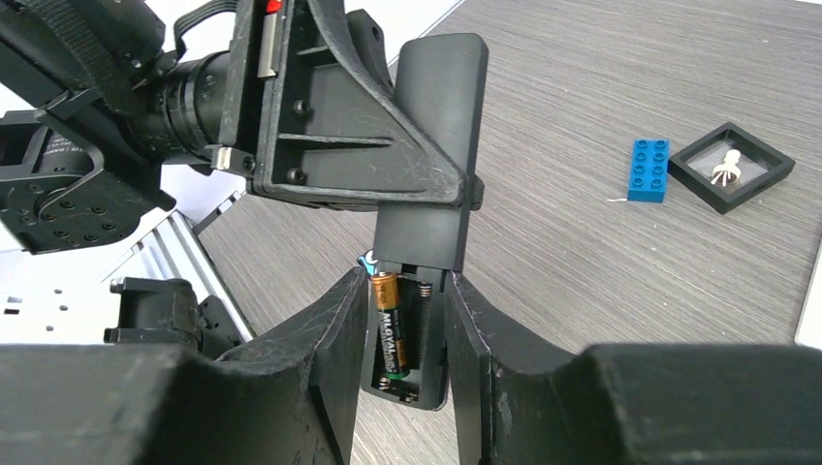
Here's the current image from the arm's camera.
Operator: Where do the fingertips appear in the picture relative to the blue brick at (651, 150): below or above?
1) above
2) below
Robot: 2
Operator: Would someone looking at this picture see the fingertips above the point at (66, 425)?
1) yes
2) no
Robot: 1
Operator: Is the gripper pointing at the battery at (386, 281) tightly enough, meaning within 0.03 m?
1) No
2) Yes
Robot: 2
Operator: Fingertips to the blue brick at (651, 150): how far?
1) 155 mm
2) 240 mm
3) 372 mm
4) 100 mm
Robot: 3
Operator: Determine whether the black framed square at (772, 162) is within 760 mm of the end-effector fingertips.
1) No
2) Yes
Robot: 2
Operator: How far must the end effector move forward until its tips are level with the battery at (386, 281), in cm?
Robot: 0.8 cm
